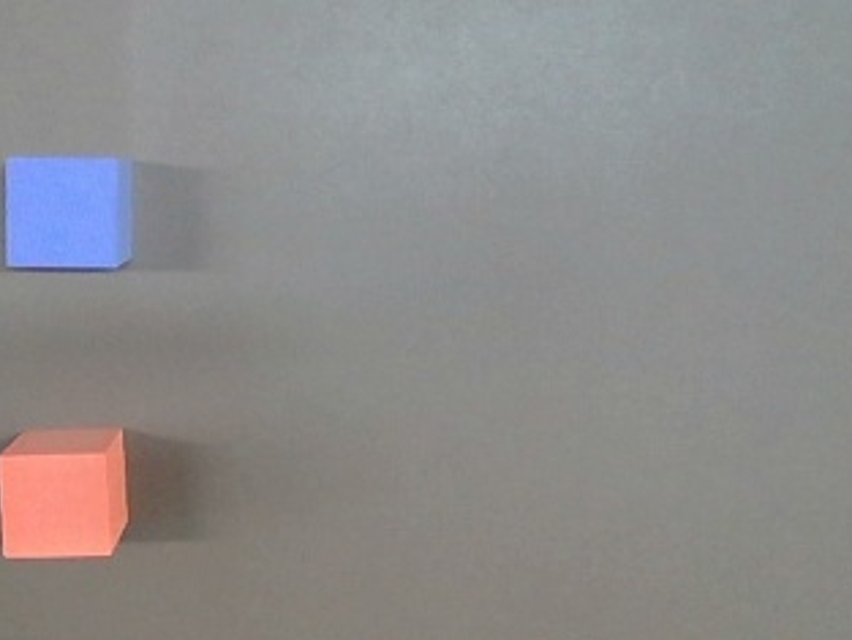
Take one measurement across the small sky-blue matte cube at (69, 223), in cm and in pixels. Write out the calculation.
True span ≈ 6.0 cm
Edge pixels: (69, 156), (69, 268)
Apparent span = 268 - 156 = 112 px
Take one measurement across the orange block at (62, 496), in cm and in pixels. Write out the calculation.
True span ≈ 7.1 cm
Edge pixels: (62, 431), (62, 556)
Apparent span = 556 - 431 = 125 px
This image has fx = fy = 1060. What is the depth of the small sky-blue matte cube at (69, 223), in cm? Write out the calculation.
Depth = focal length × true span / apparent span = 1060 × 6.0 / 112 = 56.8 cm
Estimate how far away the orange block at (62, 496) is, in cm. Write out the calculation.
Depth = focal length × true span / apparent span = 1060 × 7.1 / 125 = 60.2 cm
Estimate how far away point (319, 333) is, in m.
0.642
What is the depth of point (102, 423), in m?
0.649
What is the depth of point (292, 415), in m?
0.648
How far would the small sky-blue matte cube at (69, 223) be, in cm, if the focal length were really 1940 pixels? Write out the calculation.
Depth = focal length × true span / apparent span = 1940 × 6.0 / 112 = 103.9 cm
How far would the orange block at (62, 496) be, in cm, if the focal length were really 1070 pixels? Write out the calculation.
Depth = focal length × true span / apparent span = 1070 × 7.1 / 125 = 60.8 cm
